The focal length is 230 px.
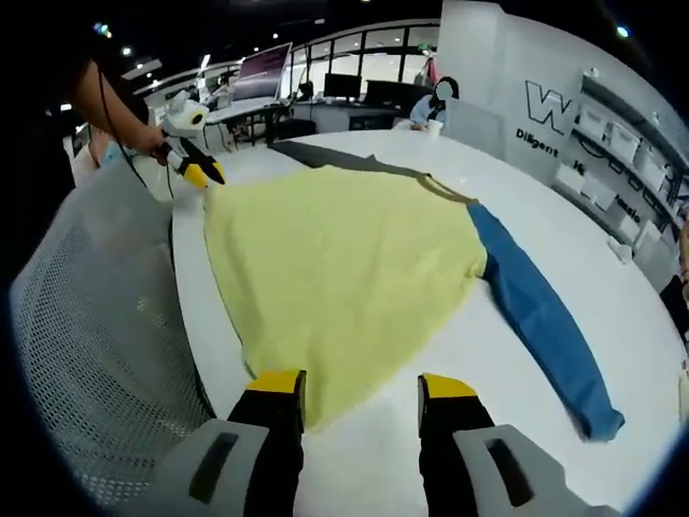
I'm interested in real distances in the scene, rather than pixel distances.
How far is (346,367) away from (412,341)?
59 mm

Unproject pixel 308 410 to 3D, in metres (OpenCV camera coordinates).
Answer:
(-0.032, 0.094, 0.127)

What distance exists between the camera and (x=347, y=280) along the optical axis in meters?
0.215

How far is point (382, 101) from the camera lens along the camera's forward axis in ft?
7.331

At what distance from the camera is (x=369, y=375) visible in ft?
0.494

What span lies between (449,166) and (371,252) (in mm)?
462

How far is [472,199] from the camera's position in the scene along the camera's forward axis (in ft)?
1.245

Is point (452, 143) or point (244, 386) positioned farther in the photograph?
point (452, 143)

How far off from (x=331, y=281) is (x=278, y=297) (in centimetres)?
5.1

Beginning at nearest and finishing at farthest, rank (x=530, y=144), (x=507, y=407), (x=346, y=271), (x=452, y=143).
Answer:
1. (x=507, y=407)
2. (x=346, y=271)
3. (x=452, y=143)
4. (x=530, y=144)

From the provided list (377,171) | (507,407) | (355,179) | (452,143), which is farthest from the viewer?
(452,143)

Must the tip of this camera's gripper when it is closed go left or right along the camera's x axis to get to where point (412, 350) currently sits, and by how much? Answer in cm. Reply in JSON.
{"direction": "right", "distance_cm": 3.3}

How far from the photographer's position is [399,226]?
0.948 feet

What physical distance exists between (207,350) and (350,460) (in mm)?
139

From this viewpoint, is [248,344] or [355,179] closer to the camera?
[248,344]

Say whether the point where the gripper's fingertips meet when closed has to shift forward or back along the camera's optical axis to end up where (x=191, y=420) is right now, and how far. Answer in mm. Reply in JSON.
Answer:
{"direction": "back", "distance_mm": 22}

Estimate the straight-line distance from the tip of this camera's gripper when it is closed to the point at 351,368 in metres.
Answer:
0.032

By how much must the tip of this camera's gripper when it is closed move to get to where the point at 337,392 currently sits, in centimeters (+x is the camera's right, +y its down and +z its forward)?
(-2.5, 2.9, 1.1)

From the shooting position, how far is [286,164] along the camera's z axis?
0.449 m

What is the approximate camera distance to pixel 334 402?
0.135 metres

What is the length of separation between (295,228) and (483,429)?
0.863 feet

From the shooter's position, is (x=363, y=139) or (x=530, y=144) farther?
(x=530, y=144)

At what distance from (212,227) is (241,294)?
5.36 inches

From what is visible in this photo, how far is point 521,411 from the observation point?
0.126 m

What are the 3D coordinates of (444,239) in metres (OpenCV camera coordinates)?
(0.109, -0.037, 0.272)

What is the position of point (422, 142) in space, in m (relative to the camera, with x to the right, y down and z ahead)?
(0.245, -0.477, 0.741)

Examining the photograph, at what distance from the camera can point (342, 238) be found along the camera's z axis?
26.1 cm
